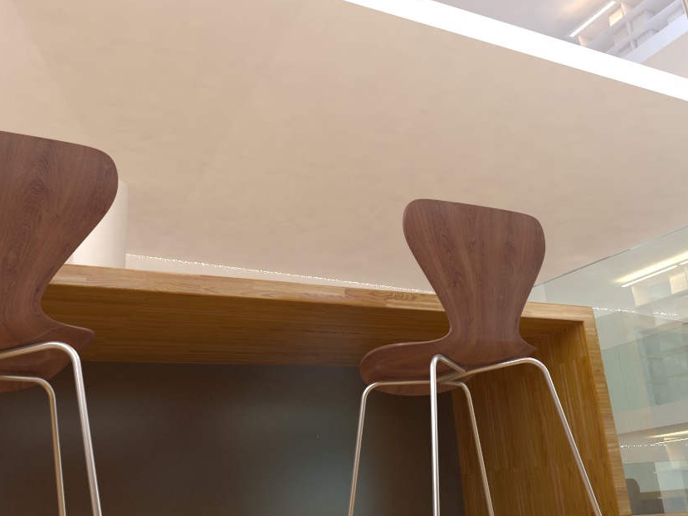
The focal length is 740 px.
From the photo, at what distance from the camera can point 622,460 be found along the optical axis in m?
2.18

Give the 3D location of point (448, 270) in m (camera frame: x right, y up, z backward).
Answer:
(0.22, -0.03, -1.56)

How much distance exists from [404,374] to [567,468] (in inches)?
32.8

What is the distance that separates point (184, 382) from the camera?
92.3 inches

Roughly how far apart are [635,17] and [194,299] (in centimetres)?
1027

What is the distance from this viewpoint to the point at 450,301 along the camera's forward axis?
5.08 ft

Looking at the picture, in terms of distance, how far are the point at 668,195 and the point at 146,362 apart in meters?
6.31

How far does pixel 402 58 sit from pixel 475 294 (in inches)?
154

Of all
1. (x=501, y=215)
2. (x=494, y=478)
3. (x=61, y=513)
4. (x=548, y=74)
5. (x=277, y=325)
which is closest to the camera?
(x=61, y=513)

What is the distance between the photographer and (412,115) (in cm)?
589

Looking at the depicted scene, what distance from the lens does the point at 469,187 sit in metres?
7.07

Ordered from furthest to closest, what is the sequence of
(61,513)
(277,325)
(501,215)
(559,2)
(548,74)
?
1. (559,2)
2. (548,74)
3. (277,325)
4. (501,215)
5. (61,513)

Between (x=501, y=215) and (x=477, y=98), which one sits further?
(x=477, y=98)

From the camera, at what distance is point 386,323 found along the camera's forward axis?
81.3 inches

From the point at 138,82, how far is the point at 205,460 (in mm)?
3659

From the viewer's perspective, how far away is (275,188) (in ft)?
22.8

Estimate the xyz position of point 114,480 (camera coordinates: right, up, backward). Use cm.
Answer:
(-66, -64, -216)

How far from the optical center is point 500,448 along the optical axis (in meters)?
2.51

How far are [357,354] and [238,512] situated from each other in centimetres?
60

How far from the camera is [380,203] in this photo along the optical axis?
24.1ft

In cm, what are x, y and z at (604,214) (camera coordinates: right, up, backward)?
(275, 46, -765)

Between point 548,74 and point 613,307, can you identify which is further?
point 548,74
